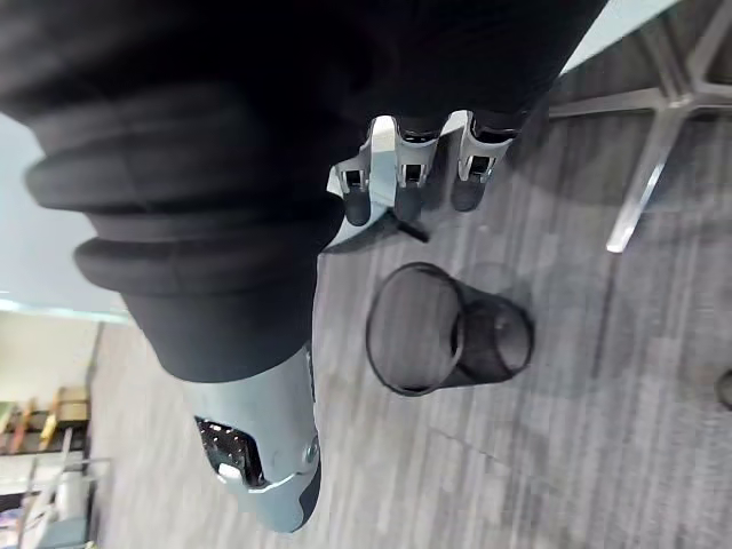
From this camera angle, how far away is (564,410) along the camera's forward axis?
2.117 feet

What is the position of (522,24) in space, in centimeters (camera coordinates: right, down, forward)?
(2.5, -4.0, 5.1)

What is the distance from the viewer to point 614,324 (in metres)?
0.611

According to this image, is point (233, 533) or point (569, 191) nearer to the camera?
point (569, 191)

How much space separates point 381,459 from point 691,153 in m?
0.940

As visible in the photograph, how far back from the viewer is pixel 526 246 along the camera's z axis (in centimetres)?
75.9

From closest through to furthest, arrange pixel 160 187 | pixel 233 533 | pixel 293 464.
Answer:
1. pixel 160 187
2. pixel 293 464
3. pixel 233 533

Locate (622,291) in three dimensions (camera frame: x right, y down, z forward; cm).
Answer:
(47.1, 0.6, 60.9)

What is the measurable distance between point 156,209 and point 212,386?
0.036m

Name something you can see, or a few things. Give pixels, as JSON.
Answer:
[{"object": "small bin", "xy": [446, 333]}]

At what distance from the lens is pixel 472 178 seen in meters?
0.156

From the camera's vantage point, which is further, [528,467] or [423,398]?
[423,398]

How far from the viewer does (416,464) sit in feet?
2.853

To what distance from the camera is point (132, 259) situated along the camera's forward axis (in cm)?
5.2

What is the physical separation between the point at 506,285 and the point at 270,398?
79.0cm

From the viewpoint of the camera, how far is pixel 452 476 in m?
0.789

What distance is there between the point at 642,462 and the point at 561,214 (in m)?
0.465

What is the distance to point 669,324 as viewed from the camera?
0.551m
